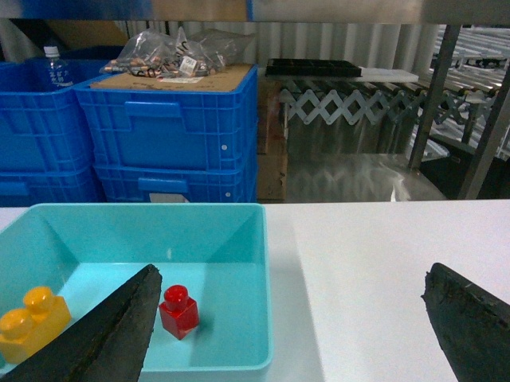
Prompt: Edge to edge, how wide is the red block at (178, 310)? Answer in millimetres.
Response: 47

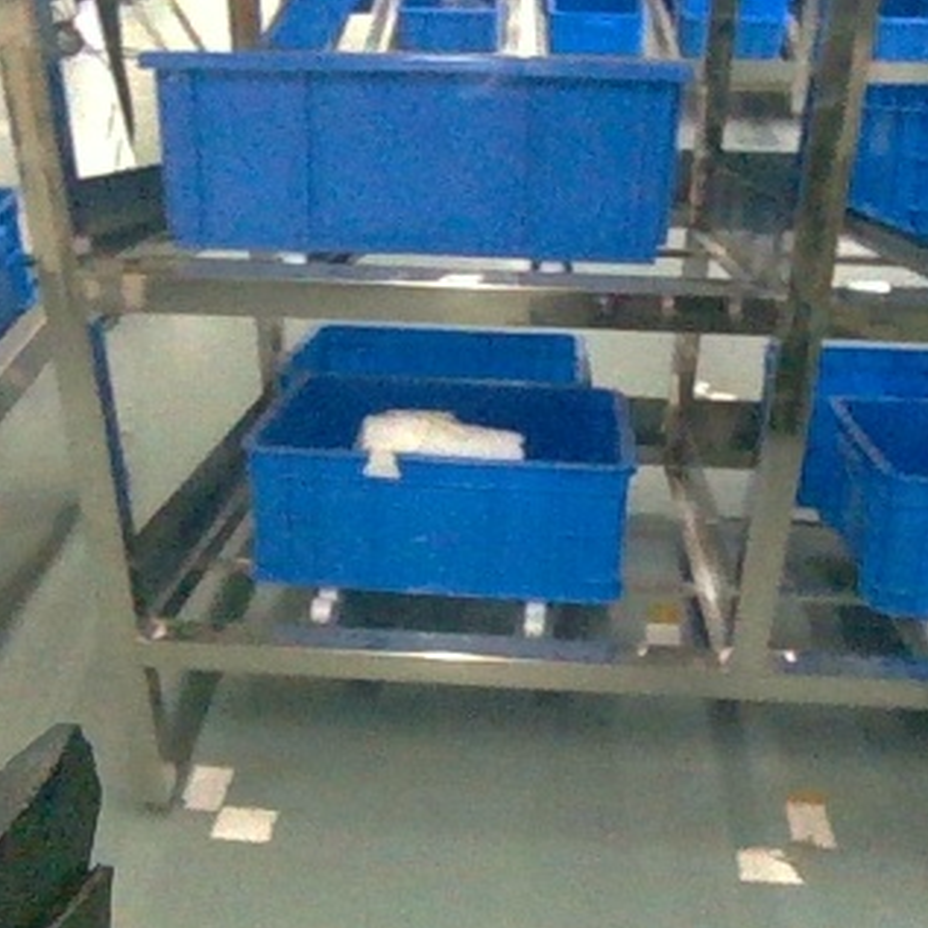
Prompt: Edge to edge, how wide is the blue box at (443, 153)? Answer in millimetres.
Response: 167

